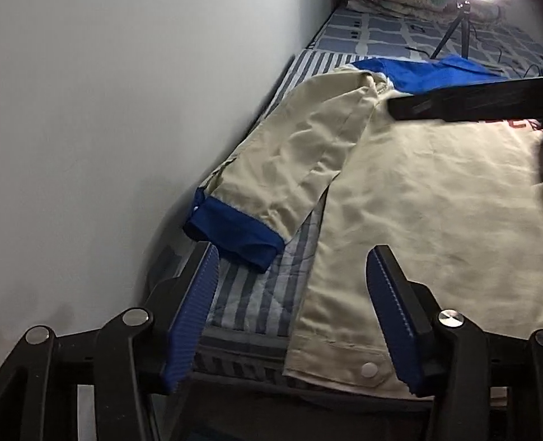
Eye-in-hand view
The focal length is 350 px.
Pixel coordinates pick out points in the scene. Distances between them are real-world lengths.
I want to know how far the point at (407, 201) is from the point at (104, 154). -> 35.9 cm
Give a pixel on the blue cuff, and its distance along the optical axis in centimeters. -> (231, 231), 38.2 cm
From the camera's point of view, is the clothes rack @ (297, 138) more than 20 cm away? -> clothes rack not found
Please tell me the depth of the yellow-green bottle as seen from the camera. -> no yellow-green bottle in this image
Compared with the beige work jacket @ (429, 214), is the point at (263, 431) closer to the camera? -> nope
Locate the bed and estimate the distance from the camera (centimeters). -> (253, 313), 32.5 cm
